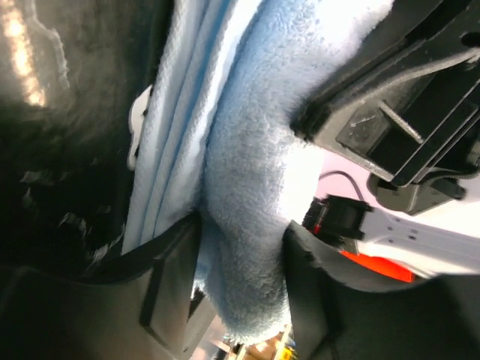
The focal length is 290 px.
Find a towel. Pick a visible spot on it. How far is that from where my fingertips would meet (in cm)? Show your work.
Where the fingertips would meet: pixel (237, 220), depth ≈ 14.9 cm
Towel: pixel (220, 153), depth ≈ 10.9 cm
Ahead = object depth − fingertip depth = 10.9 − 14.9 = -4.0 cm
Right of the fingertips ≈ -0.6 cm
Down from the fingertips ≈ -3.0 cm
Total distance = √(ahead² + right² + down²) = √((-4.0)² + (-0.6)² + (-3.0)²) = 5.0 cm
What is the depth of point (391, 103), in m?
0.12
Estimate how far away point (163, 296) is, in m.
0.09
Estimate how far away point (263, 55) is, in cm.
9.3
